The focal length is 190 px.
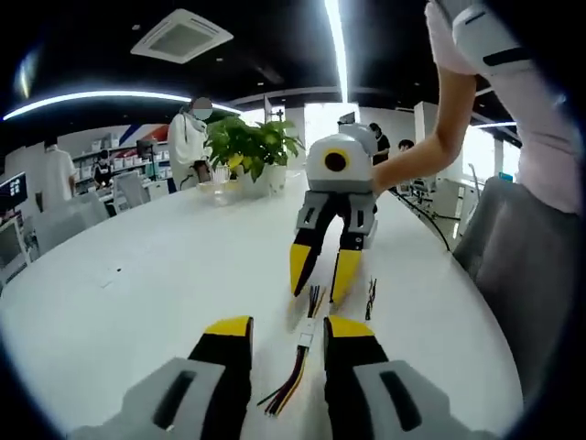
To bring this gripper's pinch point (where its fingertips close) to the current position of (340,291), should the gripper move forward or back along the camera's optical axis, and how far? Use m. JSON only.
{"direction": "forward", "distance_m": 0.035}

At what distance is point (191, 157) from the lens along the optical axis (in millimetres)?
1230

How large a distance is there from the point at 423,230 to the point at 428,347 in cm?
33.3

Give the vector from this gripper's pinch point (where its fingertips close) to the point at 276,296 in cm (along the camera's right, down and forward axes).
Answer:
(-1.6, 3.1, 9.4)

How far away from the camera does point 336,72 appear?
3.10 meters

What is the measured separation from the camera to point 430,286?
0.20 m

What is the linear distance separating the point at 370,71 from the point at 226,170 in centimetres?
413.7

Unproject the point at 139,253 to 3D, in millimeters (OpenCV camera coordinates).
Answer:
(-322, 54, 314)

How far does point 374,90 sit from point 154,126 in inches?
245.87

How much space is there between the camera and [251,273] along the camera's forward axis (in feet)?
0.87

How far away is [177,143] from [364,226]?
1.46 metres

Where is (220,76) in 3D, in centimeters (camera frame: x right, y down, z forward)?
(-158.8, -337.6, 310.5)

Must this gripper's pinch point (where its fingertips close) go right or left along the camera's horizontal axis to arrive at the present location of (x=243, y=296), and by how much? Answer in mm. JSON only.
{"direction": "left", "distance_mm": 56}

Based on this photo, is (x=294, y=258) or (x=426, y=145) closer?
(x=294, y=258)

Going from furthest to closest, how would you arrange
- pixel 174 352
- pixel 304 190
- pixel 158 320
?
pixel 304 190
pixel 158 320
pixel 174 352

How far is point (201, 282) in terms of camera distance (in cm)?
24.1

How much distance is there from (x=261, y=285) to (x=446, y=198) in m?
4.08

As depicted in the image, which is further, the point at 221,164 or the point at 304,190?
the point at 304,190

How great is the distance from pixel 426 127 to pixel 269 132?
4656 millimetres

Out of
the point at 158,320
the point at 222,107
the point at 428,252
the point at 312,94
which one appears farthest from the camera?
the point at 222,107

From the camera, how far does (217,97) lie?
421.0 cm

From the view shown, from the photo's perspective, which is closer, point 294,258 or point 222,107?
point 294,258

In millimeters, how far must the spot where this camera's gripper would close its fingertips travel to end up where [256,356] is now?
70

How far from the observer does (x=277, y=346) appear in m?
0.15

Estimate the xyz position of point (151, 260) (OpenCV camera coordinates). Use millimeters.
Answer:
(-262, 62, 288)

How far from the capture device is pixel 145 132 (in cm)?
392.3

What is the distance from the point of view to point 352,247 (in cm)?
17.6
